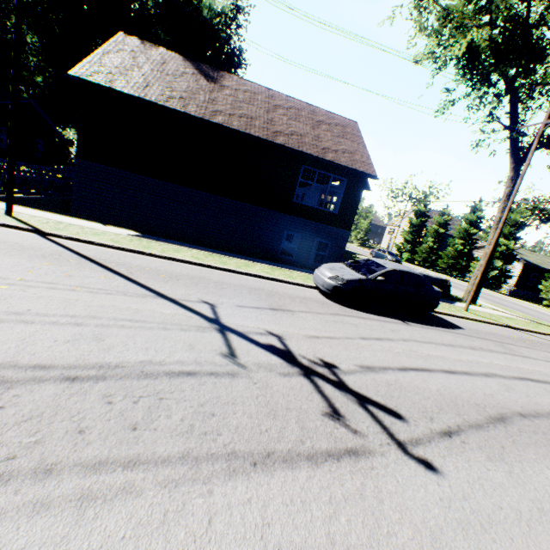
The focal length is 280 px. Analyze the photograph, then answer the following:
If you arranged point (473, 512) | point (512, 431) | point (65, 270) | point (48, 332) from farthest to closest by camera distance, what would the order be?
point (65, 270) → point (512, 431) → point (48, 332) → point (473, 512)

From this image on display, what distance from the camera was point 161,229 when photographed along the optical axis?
49.2 feet

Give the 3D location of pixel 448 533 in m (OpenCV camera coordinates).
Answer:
(1.53, 2.29, 2.44)

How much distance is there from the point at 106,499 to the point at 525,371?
9533mm

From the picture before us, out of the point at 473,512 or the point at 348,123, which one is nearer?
the point at 473,512

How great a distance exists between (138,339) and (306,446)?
275cm

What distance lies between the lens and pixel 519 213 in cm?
3384

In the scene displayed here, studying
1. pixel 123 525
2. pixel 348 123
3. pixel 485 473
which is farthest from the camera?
pixel 348 123

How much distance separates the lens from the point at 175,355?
3934 millimetres

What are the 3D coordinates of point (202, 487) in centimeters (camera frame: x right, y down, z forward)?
(-59, 173, 224)

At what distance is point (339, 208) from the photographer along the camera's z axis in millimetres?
16656

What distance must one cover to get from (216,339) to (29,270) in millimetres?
4177

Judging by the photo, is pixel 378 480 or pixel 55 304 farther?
pixel 55 304

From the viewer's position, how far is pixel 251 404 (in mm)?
3371

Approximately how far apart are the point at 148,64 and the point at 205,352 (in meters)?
18.0

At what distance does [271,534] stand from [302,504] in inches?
15.3

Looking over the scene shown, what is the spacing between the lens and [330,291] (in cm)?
925

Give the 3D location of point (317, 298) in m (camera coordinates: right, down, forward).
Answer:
(1.42, 0.79, 9.20)

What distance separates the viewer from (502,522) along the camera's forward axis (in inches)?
106

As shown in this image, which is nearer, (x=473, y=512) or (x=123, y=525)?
(x=123, y=525)

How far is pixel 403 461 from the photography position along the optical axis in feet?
10.2

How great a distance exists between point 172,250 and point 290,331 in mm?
6286

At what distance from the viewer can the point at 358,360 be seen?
17.6ft
